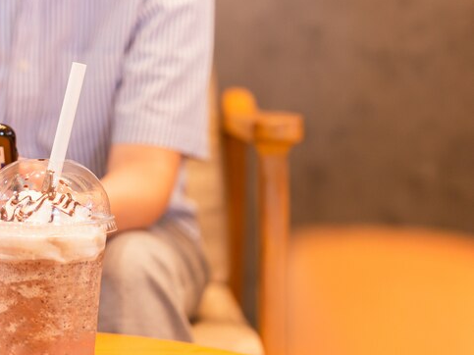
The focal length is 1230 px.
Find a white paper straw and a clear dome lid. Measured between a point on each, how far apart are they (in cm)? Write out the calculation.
White paper straw: at (67, 118), depth ~ 85.7 cm
Clear dome lid: at (43, 199), depth ~ 85.0 cm
Offset in the image plane ~ 5.9 cm
Depth offset = 85.7 - 85.0 = 0.7 cm
Distance = sqrt(offset in the image plane**2 + depth offset**2) = sqrt(5.9**2 + 0.7**2) = 5.9 cm
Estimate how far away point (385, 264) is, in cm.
47.6
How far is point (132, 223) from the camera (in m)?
1.195
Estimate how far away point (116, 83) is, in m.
1.315
